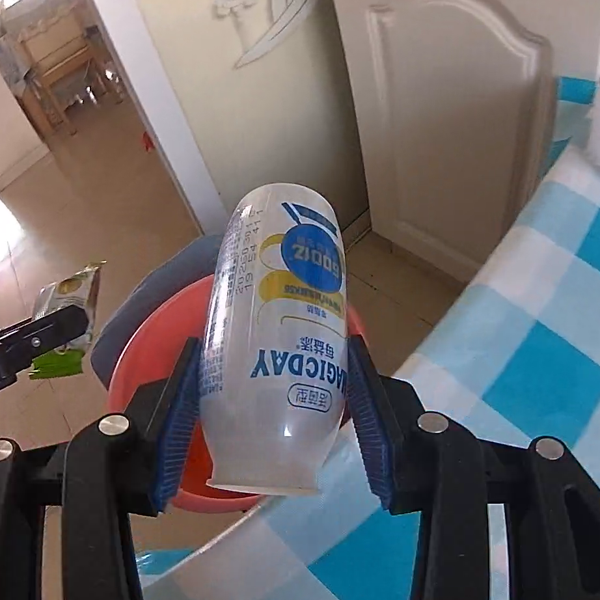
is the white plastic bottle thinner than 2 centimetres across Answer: no
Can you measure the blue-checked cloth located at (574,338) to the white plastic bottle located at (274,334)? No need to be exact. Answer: about 17 centimetres
